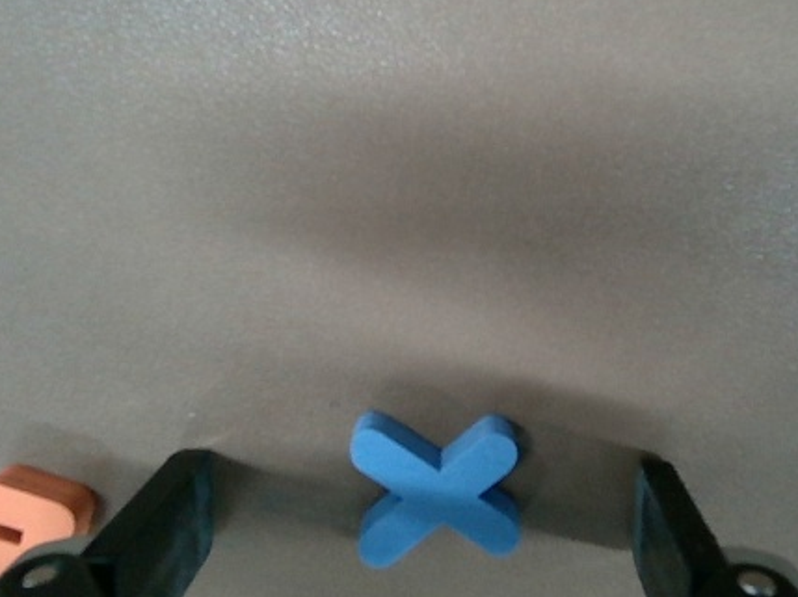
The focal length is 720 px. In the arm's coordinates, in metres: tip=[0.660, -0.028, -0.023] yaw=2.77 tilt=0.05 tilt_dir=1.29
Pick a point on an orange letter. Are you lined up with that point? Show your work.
Orange letter: pixel (26, 521)
Going straight down, the gripper lands at: (423, 494)
Gap right in the image ≈ -0.075 m
Gap up in the image ≈ 0.009 m, after correcting for the viewing angle (in raw pixels, the point is below the landing spot)
Image right, in the arm's axes = (cos(yaw), sin(yaw)) = (cos(2.77), sin(2.77)) = (-0.932, 0.363)
Image up, in the arm's axes = (-sin(yaw), cos(yaw)) = (-0.363, -0.932)
Move = gap right × image right + gap up × image up = -0.075 × (-0.932, 0.363) + 0.009 × (-0.363, -0.932) = (0.067, -0.036) m
New position = tip + move = (0.660, -0.028) + (0.067, -0.036) = (0.727, -0.064) m
Distance to move = √(0.067² + (-0.036)²) = 0.076 m
Lined up (within 0.02 m)? 0.076 ≥ 0.02, so no
